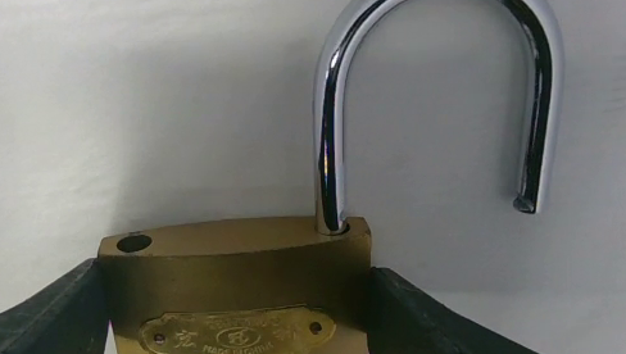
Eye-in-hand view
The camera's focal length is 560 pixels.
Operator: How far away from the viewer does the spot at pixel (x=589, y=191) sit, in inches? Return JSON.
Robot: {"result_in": 5.9}
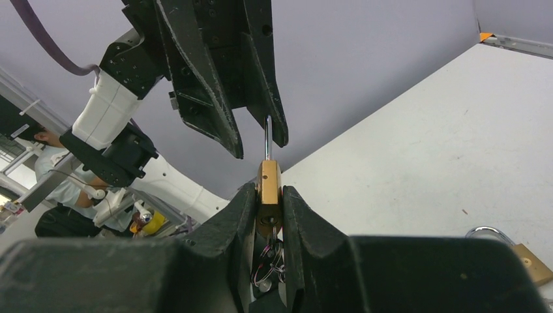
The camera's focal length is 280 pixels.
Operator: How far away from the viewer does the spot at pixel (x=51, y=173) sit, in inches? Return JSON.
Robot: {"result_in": 33.5}
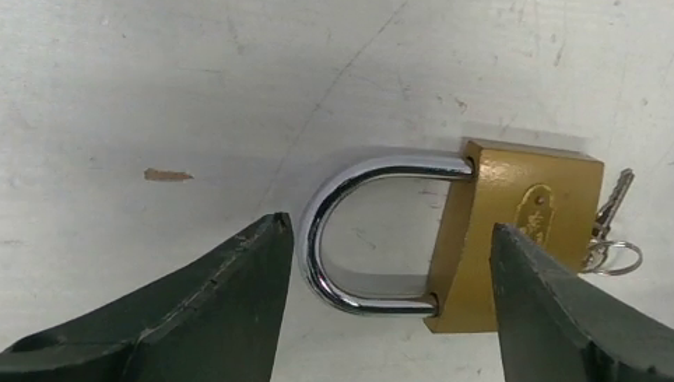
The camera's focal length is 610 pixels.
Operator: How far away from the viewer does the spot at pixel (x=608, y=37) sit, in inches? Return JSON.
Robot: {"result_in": 7.7}
